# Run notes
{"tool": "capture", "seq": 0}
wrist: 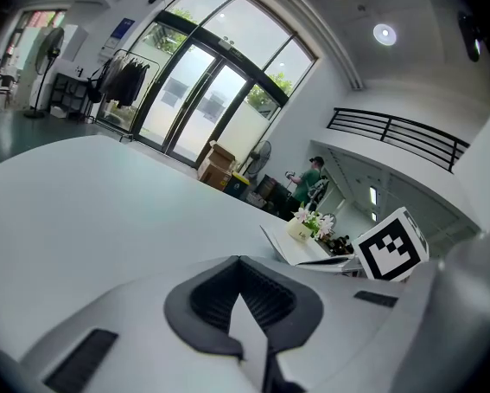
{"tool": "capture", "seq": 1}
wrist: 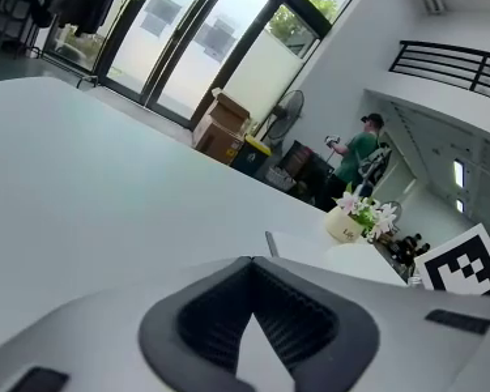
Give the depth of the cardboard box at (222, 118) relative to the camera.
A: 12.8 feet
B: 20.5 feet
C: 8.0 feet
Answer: C
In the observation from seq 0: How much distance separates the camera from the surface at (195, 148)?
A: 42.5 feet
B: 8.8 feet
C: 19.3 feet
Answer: B
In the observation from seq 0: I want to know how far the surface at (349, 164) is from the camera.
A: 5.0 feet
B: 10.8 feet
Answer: B
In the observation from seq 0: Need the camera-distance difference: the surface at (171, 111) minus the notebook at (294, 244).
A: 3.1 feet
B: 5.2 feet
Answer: B
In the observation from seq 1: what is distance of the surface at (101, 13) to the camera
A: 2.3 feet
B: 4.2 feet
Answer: B
